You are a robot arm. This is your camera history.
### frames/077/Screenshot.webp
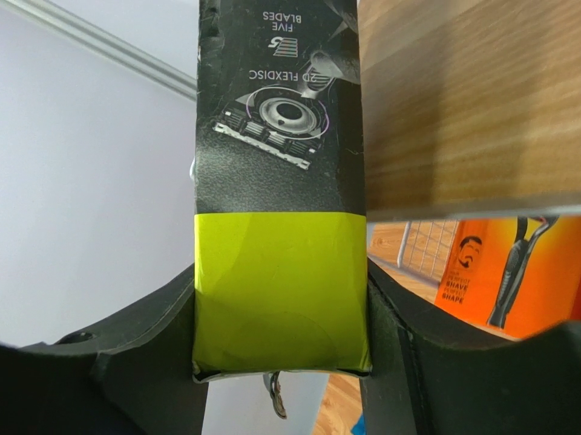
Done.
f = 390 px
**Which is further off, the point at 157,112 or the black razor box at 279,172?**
point at 157,112

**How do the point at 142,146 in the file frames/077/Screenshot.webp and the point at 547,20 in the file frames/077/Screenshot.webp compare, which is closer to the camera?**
point at 547,20 in the file frames/077/Screenshot.webp

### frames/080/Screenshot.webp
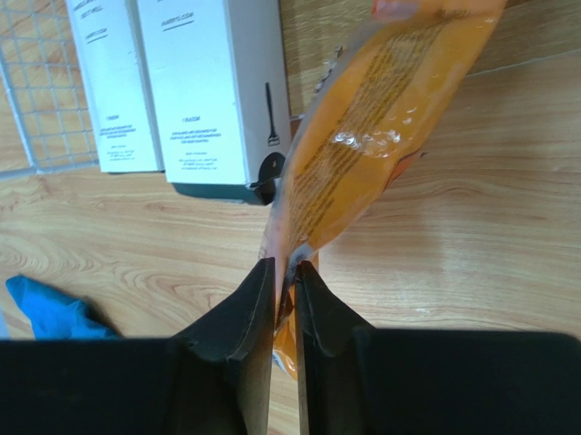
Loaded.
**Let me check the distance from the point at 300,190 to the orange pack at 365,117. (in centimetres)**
3.0

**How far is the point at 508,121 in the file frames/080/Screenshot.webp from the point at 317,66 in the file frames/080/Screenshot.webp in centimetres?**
8.2

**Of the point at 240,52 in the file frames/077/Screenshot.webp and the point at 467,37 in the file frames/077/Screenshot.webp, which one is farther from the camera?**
point at 467,37 in the file frames/077/Screenshot.webp

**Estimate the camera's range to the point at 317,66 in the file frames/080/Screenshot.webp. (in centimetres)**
17.6

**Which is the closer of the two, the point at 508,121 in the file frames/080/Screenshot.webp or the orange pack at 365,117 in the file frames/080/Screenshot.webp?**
orange pack at 365,117 in the file frames/080/Screenshot.webp

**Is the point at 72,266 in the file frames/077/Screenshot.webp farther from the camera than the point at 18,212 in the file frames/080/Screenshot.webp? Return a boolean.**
true

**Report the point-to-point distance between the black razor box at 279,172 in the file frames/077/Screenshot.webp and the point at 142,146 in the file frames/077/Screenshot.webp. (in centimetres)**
65.4

